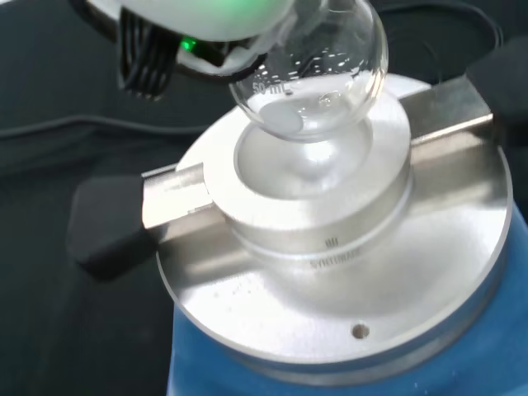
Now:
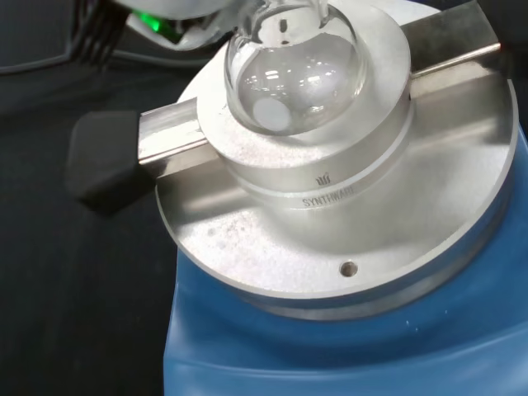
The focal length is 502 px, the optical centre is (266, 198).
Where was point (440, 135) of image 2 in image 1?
[438, 199]
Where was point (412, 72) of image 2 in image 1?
[412, 140]
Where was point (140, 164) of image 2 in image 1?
[145, 228]
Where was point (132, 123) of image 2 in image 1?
[136, 187]
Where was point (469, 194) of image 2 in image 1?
[472, 255]
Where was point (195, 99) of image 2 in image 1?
[201, 164]
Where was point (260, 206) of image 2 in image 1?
[265, 268]
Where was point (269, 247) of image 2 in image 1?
[277, 310]
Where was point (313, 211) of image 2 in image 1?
[320, 273]
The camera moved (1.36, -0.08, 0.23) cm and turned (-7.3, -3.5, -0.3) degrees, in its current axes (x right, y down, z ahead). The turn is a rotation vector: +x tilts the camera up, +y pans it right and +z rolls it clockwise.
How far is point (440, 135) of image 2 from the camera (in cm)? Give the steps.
In image 1: (438, 199)
Lens distortion: small
With the camera's turn undone = (438, 199) rotated by (7.3, 3.5, 0.3) degrees = (475, 135)
Shift in x = 475 - 440 = 35 px
Pixels from centre = 475 - 266 = 209 px
Depth = (focal length * move right - pixels from centre * move ahead) / shift = (502 * 1.36 - 209 * 0.23) / 35 = (682.72 - 48.07) / 35 = 634.65 / 35 = 18.1 cm
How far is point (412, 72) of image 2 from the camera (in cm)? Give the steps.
In image 1: (412, 140)
Lens distortion: small
With the camera's turn undone = (412, 140) rotated by (7.3, 3.5, 0.3) degrees = (450, 73)
Shift in x = 450 - 412 = 38 px
Pixels from centre = 450 - 266 = 184 px
Depth = (focal length * move right - pixels from centre * move ahead) / shift = (502 * 1.36 - 184 * 0.23) / 38 = (682.72 - 42.32) / 38 = 640.4 / 38 = 16.9 cm
